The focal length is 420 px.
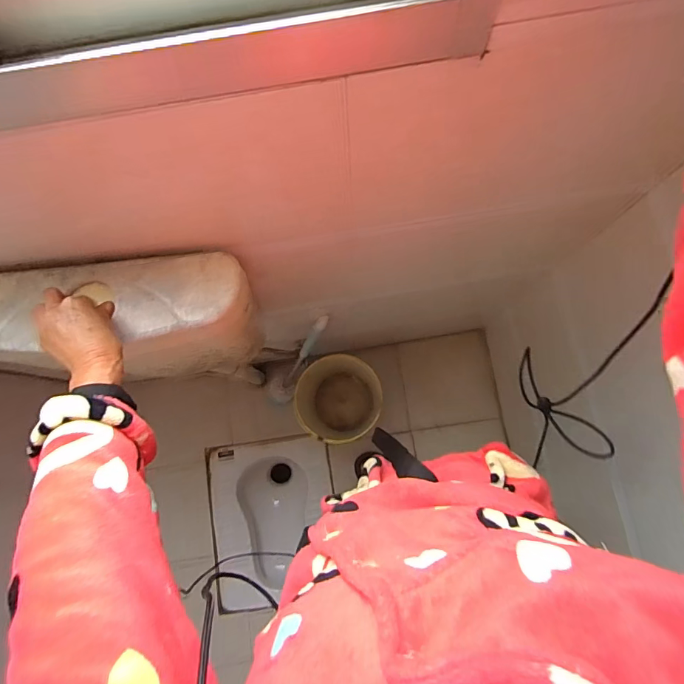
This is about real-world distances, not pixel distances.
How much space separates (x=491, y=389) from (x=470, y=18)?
1.345m

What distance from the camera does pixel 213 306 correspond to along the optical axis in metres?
0.559

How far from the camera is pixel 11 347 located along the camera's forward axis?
543 millimetres

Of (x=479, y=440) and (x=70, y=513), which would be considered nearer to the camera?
(x=70, y=513)

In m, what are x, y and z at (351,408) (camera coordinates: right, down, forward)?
(0.034, 0.245, 1.542)

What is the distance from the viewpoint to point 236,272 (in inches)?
22.13

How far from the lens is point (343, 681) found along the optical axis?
22.1cm

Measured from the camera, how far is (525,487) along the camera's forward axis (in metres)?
0.498

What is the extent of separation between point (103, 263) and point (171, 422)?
3.407 ft

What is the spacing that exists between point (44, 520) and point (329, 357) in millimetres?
981

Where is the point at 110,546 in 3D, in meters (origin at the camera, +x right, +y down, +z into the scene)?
(-0.179, 0.158, 0.325)

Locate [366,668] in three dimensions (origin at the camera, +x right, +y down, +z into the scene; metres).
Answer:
(0.013, 0.172, 0.222)

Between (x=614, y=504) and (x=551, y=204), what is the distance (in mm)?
613

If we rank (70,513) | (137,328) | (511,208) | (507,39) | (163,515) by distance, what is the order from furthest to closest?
(163,515) → (511,208) → (507,39) → (137,328) → (70,513)

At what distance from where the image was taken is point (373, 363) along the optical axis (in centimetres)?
153.5

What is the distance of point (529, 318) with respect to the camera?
1.059m

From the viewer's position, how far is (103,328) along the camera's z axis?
1.588ft

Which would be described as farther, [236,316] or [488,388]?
[488,388]

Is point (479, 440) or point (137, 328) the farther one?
point (479, 440)

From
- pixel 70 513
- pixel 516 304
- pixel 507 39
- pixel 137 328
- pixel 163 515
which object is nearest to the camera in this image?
pixel 70 513

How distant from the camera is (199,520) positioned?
4.876 feet

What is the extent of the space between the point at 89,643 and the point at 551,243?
957 millimetres

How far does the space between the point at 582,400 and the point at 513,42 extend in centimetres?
71.2
